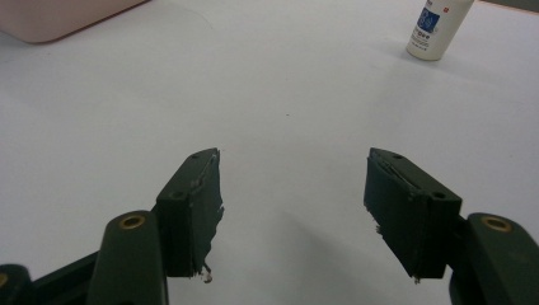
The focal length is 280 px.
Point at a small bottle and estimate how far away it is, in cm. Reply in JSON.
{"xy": [437, 28], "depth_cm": 21.5}
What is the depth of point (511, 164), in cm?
16.6
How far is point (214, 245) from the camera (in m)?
0.127
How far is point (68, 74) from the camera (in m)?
0.207
